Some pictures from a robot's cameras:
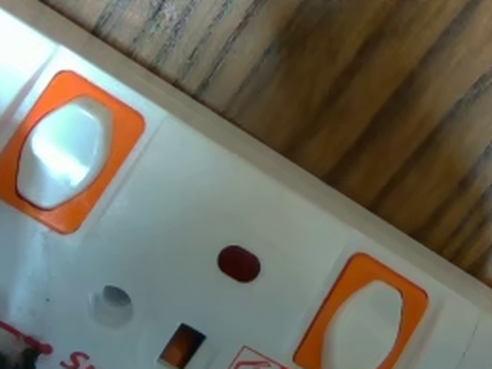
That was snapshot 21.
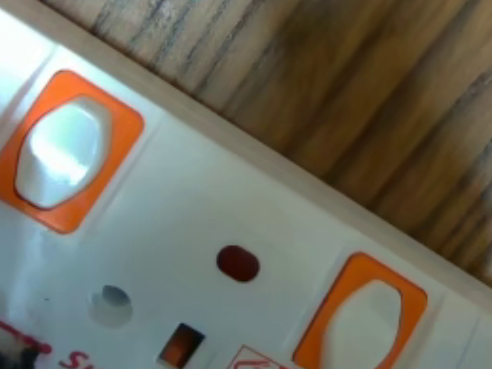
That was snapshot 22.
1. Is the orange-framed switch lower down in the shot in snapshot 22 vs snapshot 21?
Yes.
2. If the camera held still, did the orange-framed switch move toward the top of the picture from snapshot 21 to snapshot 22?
No.
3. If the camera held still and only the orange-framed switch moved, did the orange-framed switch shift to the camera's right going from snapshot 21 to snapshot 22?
Yes.
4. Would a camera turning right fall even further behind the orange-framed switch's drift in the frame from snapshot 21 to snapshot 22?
No.
